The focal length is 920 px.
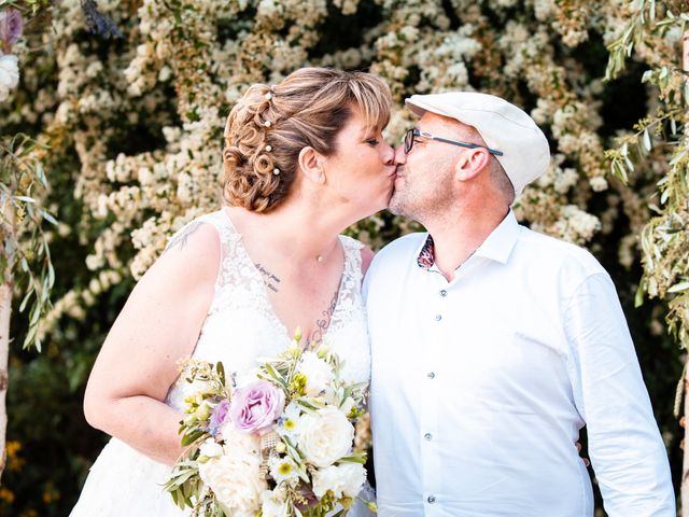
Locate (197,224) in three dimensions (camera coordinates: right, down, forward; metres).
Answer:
(-0.45, -0.10, 2.81)

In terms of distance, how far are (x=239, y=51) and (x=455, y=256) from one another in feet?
5.59

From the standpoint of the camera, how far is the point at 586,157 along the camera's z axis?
150 inches

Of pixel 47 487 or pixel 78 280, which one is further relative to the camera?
pixel 47 487

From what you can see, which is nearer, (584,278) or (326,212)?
(584,278)

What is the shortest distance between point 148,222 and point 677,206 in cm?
200

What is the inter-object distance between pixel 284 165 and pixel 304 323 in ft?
1.64

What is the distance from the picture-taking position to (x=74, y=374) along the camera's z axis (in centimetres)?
477

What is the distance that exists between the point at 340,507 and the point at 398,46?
213 centimetres

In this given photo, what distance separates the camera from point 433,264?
2768 millimetres

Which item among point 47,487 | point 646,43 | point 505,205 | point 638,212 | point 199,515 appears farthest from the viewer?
point 47,487

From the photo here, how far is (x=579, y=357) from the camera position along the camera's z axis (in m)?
2.46

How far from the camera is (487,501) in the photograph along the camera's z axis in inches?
99.3

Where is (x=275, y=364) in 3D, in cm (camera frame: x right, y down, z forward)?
(-18, 27, 235)

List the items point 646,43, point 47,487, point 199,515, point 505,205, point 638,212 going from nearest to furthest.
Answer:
point 199,515 < point 505,205 < point 646,43 < point 638,212 < point 47,487

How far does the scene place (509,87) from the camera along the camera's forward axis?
4.28m

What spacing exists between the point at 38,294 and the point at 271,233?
864mm

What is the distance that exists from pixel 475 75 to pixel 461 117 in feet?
5.57

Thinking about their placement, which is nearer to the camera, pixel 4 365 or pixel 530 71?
pixel 4 365

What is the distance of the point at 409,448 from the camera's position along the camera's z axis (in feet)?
8.62

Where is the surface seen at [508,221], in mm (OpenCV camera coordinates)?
(480, -109, 2699)

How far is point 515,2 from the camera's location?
4.17m

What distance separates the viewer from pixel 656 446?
241cm
